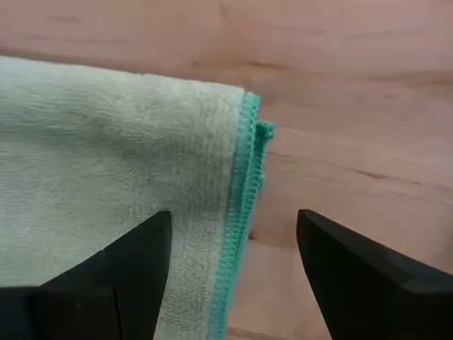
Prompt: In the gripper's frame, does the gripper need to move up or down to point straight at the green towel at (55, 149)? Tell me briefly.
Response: Go up.

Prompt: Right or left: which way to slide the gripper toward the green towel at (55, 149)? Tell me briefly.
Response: Going by the photo, left.

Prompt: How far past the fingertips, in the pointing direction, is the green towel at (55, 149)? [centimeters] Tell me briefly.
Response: About 1.2 cm.

